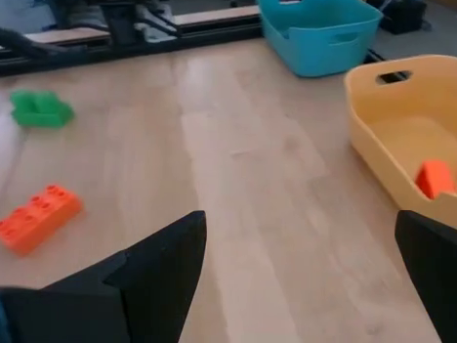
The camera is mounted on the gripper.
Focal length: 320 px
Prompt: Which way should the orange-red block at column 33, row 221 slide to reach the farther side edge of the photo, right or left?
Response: Right

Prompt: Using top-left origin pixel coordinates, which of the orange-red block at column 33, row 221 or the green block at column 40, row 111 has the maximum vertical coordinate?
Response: The orange-red block

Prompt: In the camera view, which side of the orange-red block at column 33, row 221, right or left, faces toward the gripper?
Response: Right

